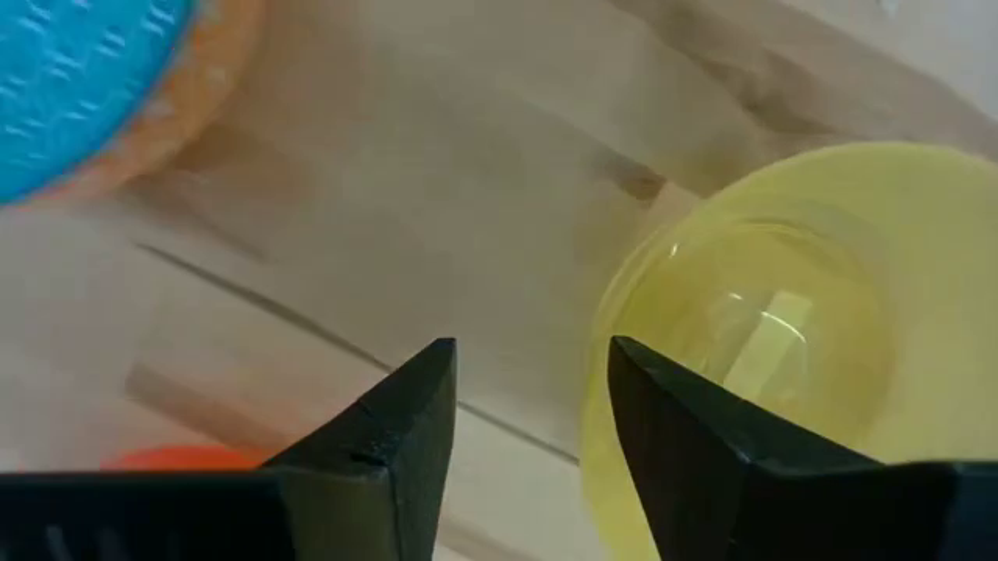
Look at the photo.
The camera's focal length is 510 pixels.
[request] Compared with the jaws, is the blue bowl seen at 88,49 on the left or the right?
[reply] Left.
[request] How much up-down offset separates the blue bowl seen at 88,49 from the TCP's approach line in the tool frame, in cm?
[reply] Up: 6.3 cm.
